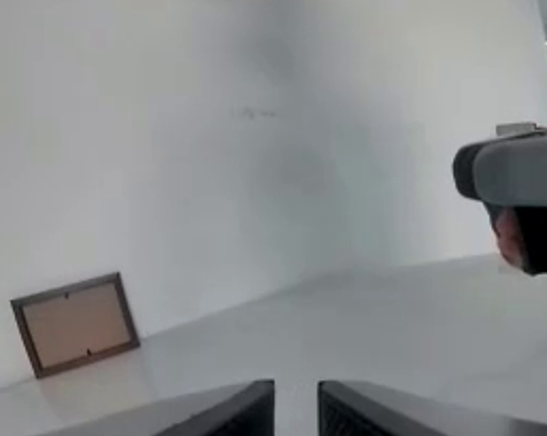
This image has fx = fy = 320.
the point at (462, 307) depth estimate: 420 mm
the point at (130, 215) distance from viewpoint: 458 mm
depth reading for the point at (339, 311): 477 mm
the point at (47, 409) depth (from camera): 308 mm
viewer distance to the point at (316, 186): 614 mm
